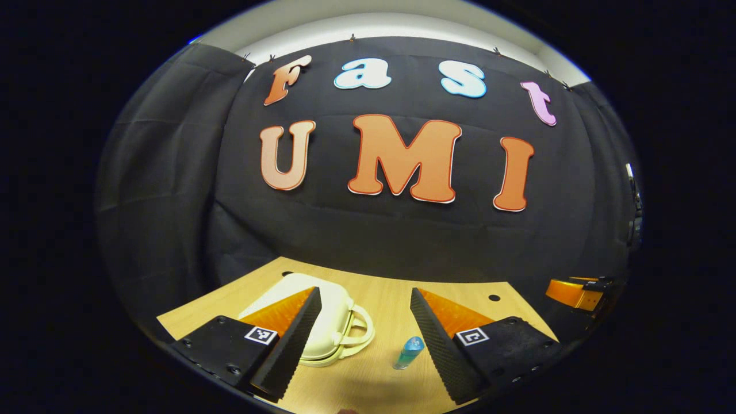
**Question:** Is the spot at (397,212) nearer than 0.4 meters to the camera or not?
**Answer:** nope

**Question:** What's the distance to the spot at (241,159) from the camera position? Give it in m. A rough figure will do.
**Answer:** 0.77 meters

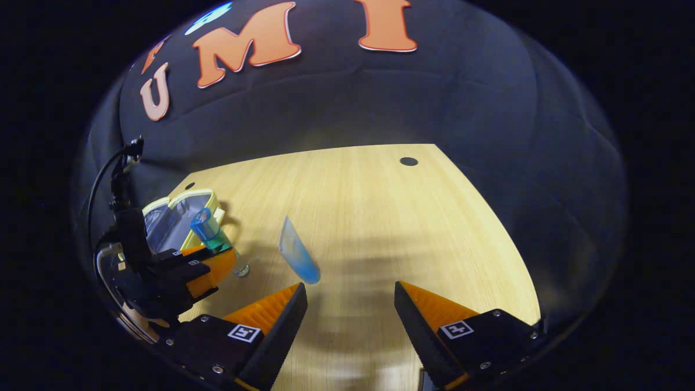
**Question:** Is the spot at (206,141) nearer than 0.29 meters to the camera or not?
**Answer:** nope

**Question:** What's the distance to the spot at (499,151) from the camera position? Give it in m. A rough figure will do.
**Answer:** 0.46 meters

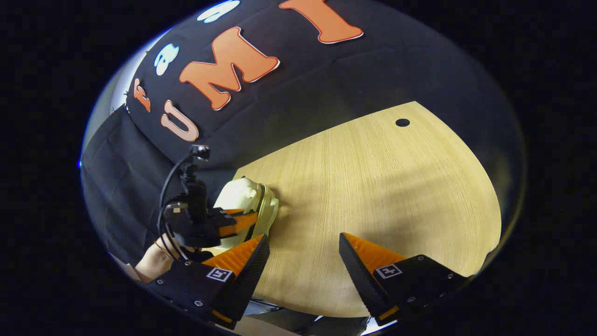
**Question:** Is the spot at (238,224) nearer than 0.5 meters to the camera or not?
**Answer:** yep

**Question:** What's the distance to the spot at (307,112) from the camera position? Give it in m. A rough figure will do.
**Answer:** 0.55 meters

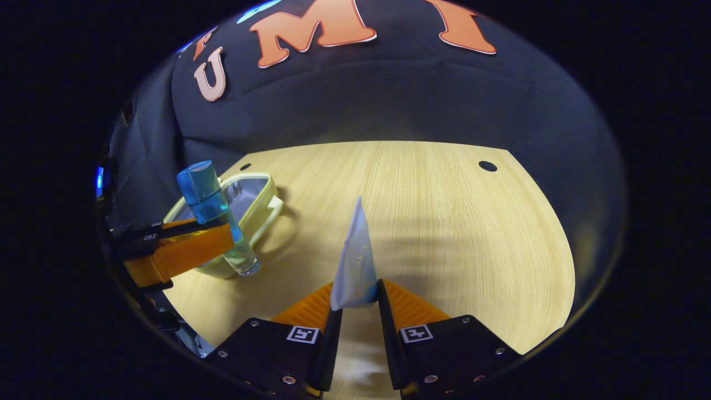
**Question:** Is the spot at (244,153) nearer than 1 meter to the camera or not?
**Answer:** yep

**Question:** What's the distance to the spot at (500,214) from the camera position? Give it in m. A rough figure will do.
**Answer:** 0.26 meters

